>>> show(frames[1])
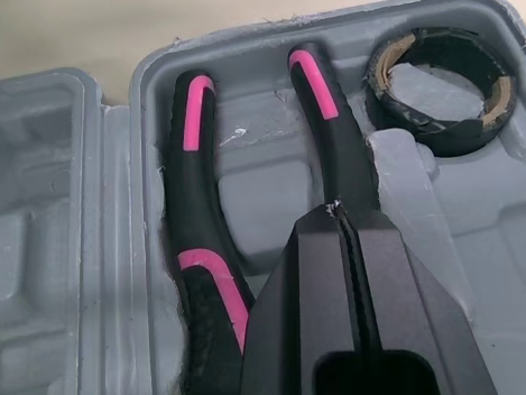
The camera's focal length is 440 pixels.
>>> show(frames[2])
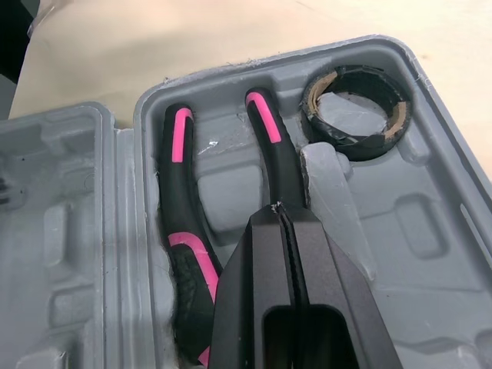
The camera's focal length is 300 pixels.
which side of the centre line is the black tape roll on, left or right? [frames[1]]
Right
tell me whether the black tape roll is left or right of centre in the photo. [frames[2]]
Right
